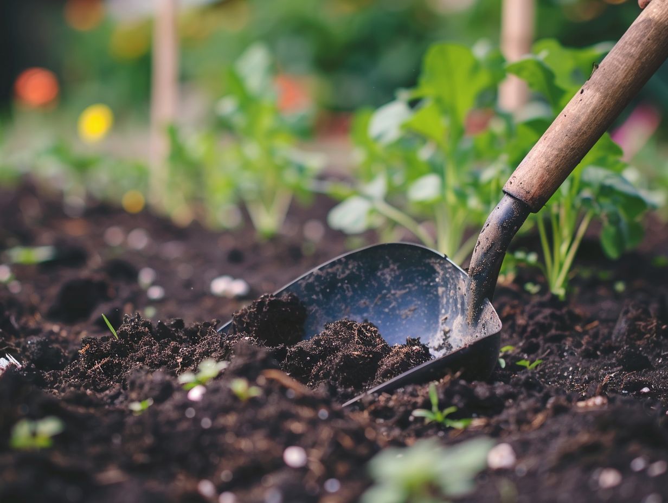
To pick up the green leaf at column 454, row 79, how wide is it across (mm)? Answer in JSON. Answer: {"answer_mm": 63}
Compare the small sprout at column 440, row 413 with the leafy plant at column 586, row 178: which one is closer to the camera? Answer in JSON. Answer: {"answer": "small sprout"}
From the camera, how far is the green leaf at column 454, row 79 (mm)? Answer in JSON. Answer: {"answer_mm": 824}
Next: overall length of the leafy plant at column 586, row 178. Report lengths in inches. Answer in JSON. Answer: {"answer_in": 8.2}
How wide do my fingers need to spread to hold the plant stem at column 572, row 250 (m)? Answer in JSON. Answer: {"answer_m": 0.007}
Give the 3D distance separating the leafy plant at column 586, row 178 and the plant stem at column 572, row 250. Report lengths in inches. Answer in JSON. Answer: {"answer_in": 2.6}
